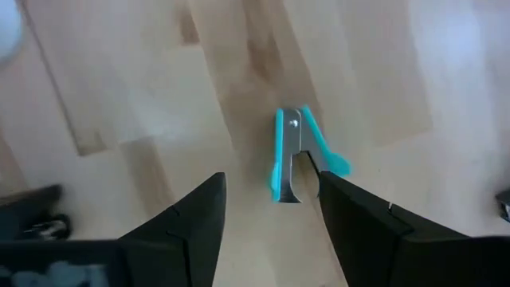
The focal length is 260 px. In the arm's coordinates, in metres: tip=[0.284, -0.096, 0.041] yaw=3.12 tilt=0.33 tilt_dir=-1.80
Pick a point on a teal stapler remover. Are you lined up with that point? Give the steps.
Teal stapler remover: pixel (287, 143)
Going straight down, the gripper lands at: (264, 167)
Gap right in the image ≈ 0.013 m
Gap up in the image ≈ 0.016 m
Image right, in the arm's axes = (cos(yaw), sin(yaw)) = (cos(3.12), sin(3.12)) = (-1.000, 0.022)
Image up, in the arm's axes = (-sin(yaw), cos(yaw)) = (-0.022, -1.000)
Move = gap right · image right + gap up · image up = 0.013 · (-1.000, 0.022) + 0.016 · (-0.022, -1.000) = (-0.013, -0.016) m
New position = tip + move = (0.284, -0.096) + (-0.013, -0.016) = (0.271, -0.112) m
Distance to move = √((-0.013)² + (-0.016)²) = 0.021 m
Lined up (within 0.02 m)? 0.021 ≥ 0.02, so no
